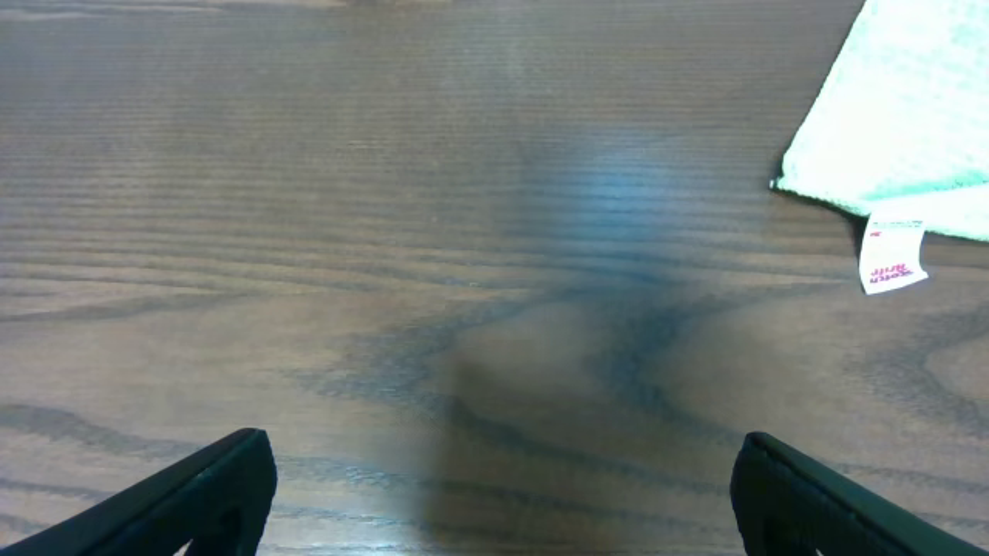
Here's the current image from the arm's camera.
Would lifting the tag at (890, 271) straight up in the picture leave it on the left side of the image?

no

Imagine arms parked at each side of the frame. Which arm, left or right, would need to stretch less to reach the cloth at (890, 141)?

right

